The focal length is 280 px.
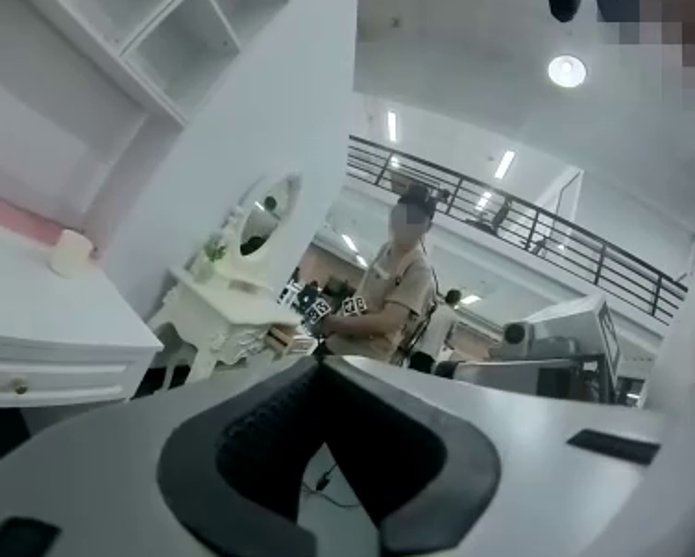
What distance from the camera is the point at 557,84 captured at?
3077 mm

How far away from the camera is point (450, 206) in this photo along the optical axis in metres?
4.170

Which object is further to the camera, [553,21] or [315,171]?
[553,21]

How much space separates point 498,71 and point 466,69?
1.739 ft

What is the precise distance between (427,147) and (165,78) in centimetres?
514.9

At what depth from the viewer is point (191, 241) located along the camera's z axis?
1.224 meters

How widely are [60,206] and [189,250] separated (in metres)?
0.657

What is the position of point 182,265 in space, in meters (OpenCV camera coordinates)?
(-0.809, -0.040, 1.249)

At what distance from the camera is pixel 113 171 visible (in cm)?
69.8

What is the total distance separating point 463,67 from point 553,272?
3.579 m

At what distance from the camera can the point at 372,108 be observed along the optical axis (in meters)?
4.805

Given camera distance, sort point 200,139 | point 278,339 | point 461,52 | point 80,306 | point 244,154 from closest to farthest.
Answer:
point 80,306 < point 200,139 < point 244,154 < point 278,339 < point 461,52

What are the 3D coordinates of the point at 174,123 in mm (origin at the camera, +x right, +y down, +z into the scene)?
(-516, -447, 655)

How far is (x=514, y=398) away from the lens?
0.235ft

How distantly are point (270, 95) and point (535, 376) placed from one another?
1.440m

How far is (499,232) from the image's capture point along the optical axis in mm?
4082

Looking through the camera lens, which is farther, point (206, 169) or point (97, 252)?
point (206, 169)

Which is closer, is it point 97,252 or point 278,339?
point 97,252

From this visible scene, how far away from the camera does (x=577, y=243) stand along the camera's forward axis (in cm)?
362.3

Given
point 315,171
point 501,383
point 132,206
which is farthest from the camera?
point 315,171

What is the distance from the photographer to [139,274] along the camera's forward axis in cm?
103.0

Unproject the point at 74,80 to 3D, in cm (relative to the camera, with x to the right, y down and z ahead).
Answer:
(-76.8, -51.8, 44.4)

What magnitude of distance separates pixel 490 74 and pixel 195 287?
16.792 feet
